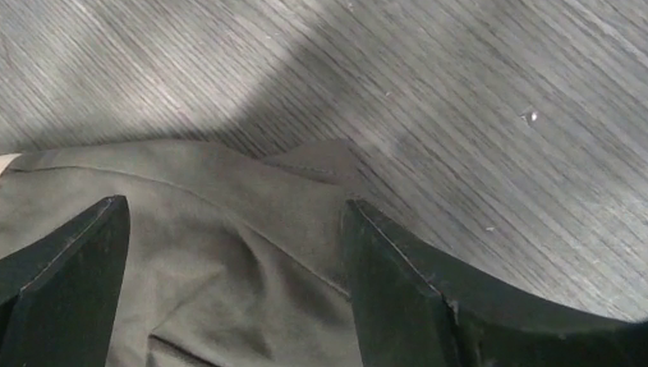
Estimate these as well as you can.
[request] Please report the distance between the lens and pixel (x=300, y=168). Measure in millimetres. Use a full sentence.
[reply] In camera coordinates, pixel (x=300, y=168) has a depth of 183 mm.
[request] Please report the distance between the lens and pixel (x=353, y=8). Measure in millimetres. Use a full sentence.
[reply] In camera coordinates, pixel (x=353, y=8) has a depth of 167 mm.
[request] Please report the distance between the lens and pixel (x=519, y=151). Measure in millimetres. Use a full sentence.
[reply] In camera coordinates, pixel (x=519, y=151) has a depth of 167 mm.
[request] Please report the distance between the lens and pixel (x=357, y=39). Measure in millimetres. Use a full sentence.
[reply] In camera coordinates, pixel (x=357, y=39) has a depth of 169 mm.
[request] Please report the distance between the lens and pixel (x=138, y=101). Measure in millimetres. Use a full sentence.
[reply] In camera coordinates, pixel (x=138, y=101) has a depth of 197 mm.
